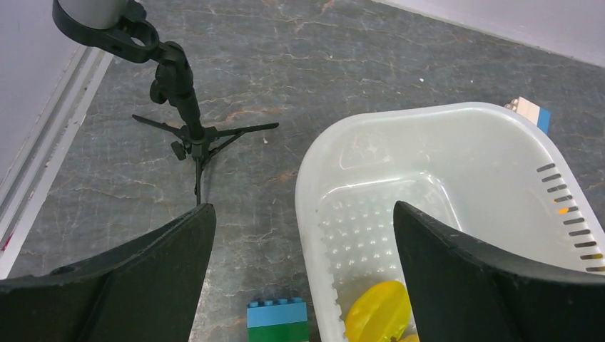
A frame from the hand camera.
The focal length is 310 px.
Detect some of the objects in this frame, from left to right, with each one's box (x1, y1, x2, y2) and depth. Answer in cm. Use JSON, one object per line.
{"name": "black tripod", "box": [132, 42, 279, 205], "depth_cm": 22.9}
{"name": "blue and green block", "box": [247, 297, 309, 342], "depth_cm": 32.4}
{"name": "white plastic basket", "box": [295, 103, 605, 342], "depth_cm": 37.7}
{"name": "yellow plastic lemon", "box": [345, 281, 412, 342], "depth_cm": 32.7}
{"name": "white and blue block", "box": [504, 97, 551, 134], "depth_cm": 49.5}

